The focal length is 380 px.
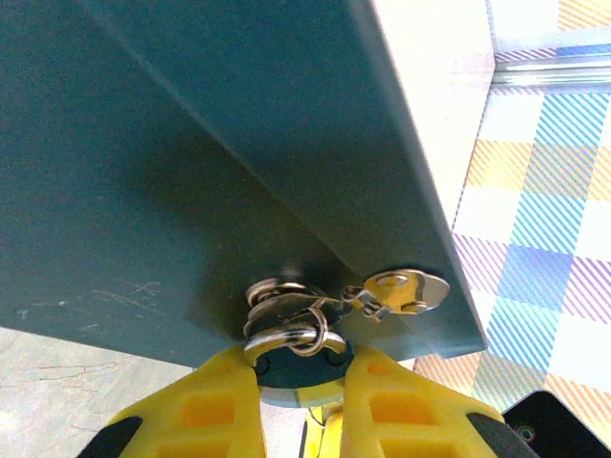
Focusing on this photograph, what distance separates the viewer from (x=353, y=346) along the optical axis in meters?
0.087

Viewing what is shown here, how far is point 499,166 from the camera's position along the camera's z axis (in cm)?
65.3

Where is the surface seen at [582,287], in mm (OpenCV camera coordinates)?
(402, 85, 549)

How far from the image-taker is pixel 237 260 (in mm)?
70

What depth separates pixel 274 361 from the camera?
0.083m

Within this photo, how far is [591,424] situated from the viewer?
19.88 inches

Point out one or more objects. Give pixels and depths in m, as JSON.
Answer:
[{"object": "spare key", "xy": [406, 290], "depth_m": 0.070}, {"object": "tin", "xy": [190, 143], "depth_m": 0.045}, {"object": "tiny padlock", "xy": [297, 375], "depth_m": 0.082}]

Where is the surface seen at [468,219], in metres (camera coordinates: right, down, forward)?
(0.282, -0.017, 0.655)

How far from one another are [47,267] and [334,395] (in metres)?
0.063

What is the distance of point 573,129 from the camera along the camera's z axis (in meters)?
0.611

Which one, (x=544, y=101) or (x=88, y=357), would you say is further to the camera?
(x=544, y=101)

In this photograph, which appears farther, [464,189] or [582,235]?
[464,189]

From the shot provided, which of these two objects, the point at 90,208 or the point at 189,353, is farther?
the point at 189,353

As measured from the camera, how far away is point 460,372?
59.7 cm

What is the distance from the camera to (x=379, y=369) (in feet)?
0.261

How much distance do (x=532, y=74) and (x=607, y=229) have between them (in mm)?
280

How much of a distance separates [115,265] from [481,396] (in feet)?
2.103
